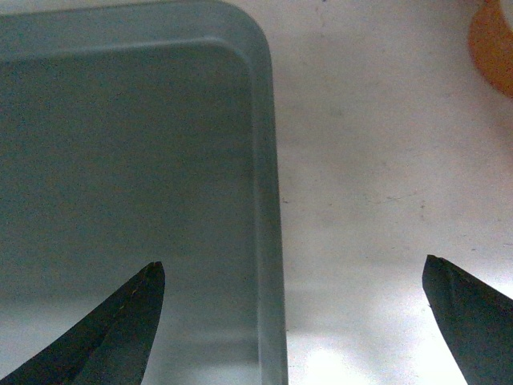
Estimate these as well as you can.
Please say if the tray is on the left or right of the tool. Left.
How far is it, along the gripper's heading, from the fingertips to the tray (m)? 0.054 meters.
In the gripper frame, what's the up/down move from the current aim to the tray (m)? 0.020 meters up.
